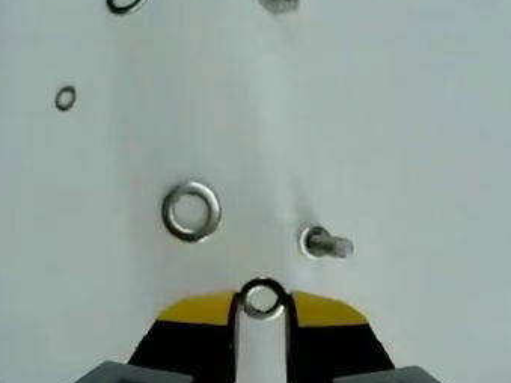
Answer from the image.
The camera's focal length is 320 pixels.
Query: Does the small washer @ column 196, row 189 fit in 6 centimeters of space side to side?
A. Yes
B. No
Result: A. Yes
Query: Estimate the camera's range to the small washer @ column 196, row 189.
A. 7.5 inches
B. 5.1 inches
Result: A. 7.5 inches
